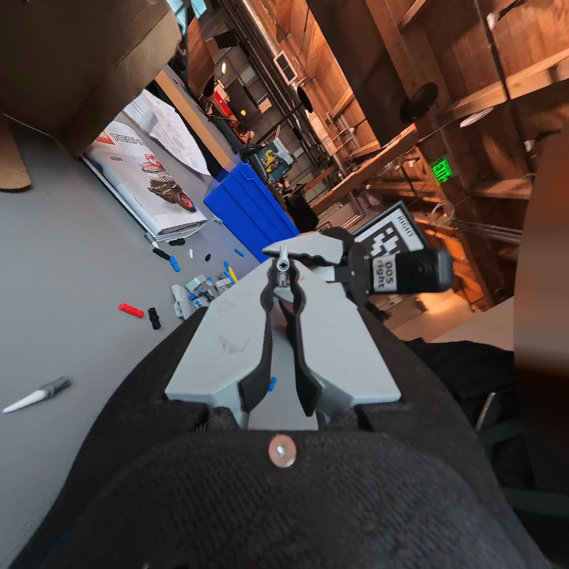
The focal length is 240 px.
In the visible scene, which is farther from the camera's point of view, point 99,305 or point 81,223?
point 81,223

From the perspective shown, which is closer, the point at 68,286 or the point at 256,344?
the point at 256,344

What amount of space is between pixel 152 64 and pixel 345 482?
0.879ft

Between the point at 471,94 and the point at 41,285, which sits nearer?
the point at 41,285

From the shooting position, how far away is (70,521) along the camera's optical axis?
44 millimetres

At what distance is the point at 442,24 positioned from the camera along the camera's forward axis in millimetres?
2848

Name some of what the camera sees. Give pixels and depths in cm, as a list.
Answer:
- white instruction booklet (148, 184): 24.7 cm
- small light-grey lego assembly (282, 266): 13.5 cm
- white-tipped grey spike (33, 395): 9.4 cm
- blue plastic bin (246, 212): 46.4 cm
- black pin (154, 317): 17.1 cm
- red pin (131, 310): 15.9 cm

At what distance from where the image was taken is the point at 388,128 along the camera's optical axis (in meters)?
3.58

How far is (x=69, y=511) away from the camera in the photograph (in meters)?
0.04

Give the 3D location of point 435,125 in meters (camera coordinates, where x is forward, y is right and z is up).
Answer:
(3.487, 2.210, 2.318)

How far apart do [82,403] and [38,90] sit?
0.22 metres

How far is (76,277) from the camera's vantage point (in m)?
0.14

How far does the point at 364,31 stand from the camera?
10.373ft

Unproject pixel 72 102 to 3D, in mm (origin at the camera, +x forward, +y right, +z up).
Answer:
(187, -166, 142)

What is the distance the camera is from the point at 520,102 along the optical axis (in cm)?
263.5

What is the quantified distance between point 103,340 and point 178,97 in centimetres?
69.1

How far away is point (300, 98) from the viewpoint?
3.81 metres

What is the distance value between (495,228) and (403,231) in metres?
3.67
